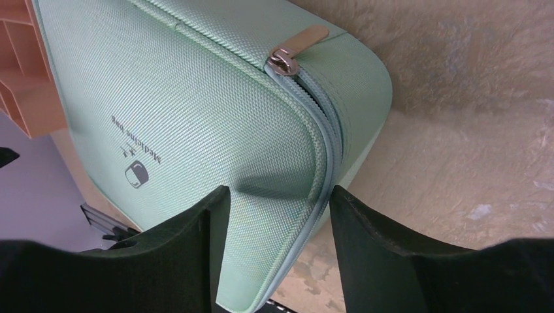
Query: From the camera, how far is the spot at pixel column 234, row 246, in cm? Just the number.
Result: 18.2
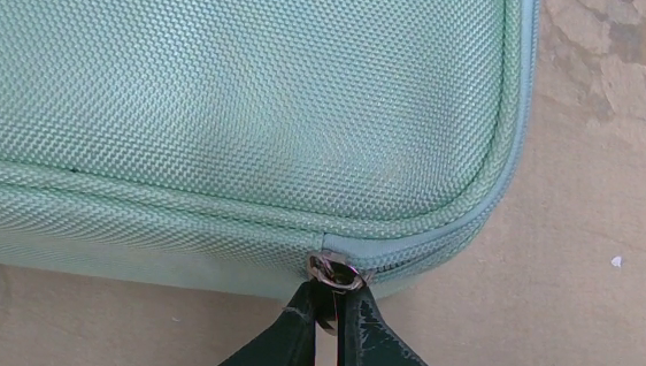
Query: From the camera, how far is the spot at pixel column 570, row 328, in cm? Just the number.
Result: 21.3
